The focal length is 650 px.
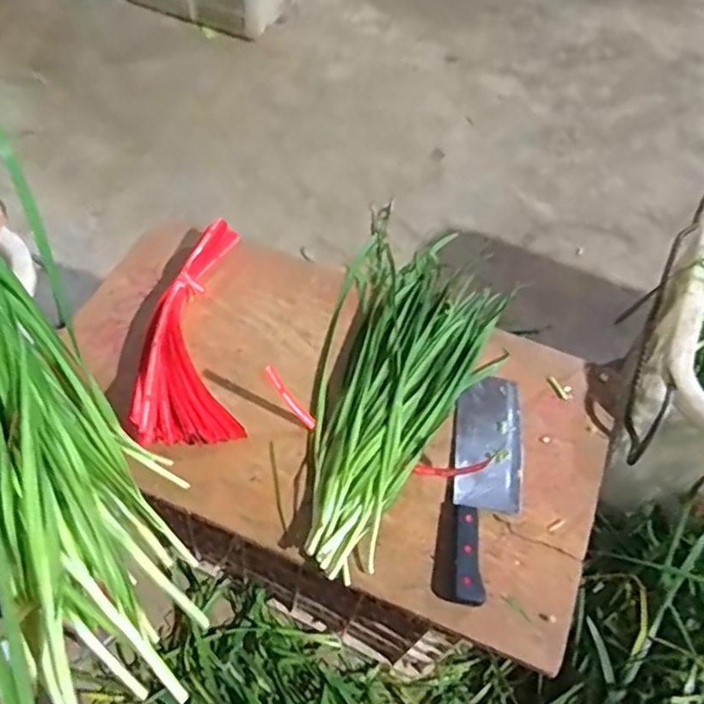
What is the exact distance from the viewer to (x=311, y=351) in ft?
2.513

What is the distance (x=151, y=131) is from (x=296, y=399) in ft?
3.357

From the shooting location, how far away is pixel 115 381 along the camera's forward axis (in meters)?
0.704

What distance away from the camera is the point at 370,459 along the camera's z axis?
653 mm

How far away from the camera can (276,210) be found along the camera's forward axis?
1362 mm

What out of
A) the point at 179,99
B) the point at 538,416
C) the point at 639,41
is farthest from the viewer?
the point at 639,41

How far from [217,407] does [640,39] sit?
1.727 m

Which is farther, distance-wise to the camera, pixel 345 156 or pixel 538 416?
pixel 345 156

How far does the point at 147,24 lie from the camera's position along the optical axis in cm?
176.0

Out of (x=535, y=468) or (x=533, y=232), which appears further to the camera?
(x=533, y=232)

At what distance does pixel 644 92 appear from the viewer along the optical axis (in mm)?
1752

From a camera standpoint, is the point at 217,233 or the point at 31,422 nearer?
the point at 31,422

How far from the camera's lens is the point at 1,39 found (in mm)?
1552

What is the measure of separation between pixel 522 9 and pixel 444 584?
1.780 m

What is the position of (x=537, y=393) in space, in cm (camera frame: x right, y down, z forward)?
(20.8, 5.0, 76.9)

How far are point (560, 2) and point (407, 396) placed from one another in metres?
1.673

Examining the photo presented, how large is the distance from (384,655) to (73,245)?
93.3 cm

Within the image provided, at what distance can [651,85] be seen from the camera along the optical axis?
1.772 metres

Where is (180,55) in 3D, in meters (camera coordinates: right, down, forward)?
(-0.442, -0.748, 1.711)

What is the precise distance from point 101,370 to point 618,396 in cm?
59.1

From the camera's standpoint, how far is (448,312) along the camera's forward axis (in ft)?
2.676

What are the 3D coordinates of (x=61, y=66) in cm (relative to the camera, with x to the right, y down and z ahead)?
(-71.9, -69.8, 161.8)

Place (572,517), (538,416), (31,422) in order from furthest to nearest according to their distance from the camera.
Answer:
(538,416), (572,517), (31,422)
